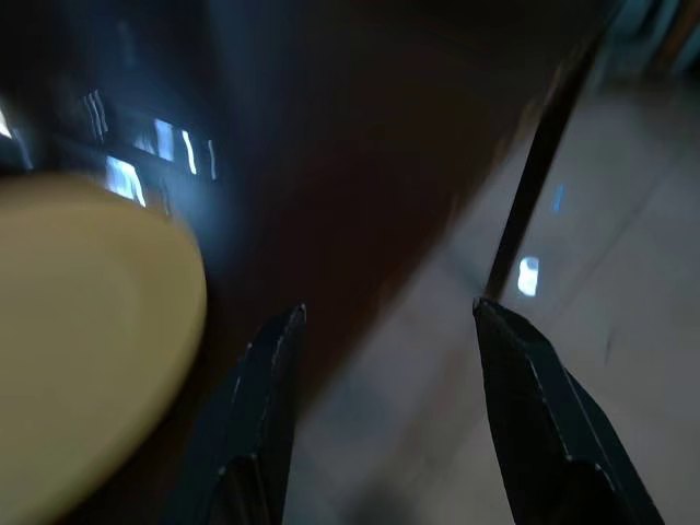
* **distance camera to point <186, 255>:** 0.245 m.
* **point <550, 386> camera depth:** 0.071 m.
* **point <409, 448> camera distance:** 0.842 m.
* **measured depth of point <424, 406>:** 0.873 m.
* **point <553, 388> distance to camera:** 0.070 m.
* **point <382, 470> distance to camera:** 0.827 m.
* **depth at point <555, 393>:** 0.070 m.
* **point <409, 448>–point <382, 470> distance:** 0.064 m.
